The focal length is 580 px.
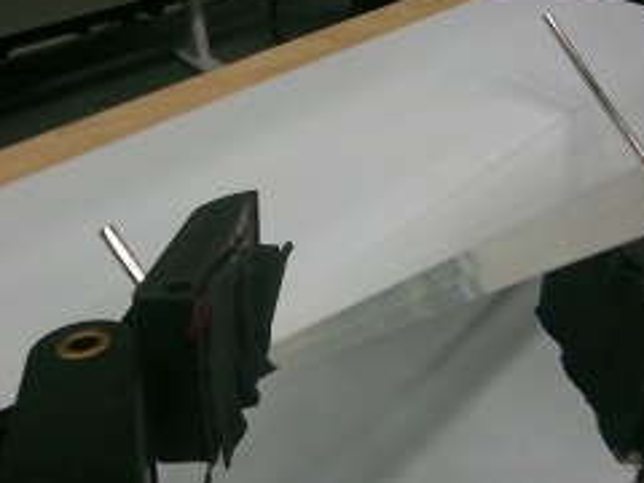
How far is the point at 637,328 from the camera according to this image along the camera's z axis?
74 mm

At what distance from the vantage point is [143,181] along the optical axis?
0.336m

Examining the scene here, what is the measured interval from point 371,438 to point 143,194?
0.190 metres

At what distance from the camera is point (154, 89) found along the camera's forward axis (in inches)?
70.90

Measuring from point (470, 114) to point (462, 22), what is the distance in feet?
0.548

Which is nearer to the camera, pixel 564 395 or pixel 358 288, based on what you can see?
pixel 564 395

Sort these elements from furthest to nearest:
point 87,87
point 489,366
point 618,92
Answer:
point 87,87 → point 618,92 → point 489,366

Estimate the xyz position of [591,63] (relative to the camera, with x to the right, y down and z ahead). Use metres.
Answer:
(0.210, -0.139, 0.438)

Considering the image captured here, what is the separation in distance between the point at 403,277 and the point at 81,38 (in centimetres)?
216.6

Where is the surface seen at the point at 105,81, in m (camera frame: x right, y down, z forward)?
(-0.678, -0.503, 1.848)

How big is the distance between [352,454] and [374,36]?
421mm

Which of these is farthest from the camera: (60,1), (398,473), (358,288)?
(60,1)

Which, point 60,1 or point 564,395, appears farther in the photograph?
point 60,1

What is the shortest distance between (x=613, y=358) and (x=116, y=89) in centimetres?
191.3

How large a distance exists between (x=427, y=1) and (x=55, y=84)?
61.84 inches

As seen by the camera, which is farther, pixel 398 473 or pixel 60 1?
pixel 60 1

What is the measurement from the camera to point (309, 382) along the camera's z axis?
0.230 metres

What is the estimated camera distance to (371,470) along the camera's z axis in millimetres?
202

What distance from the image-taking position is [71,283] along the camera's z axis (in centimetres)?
27.7

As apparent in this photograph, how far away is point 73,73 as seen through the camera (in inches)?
74.63

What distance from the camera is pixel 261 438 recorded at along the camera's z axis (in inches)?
8.36

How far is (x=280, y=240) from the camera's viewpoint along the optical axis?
0.964 ft

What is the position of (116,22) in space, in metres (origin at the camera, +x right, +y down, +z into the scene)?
(-0.748, -0.800, 2.133)
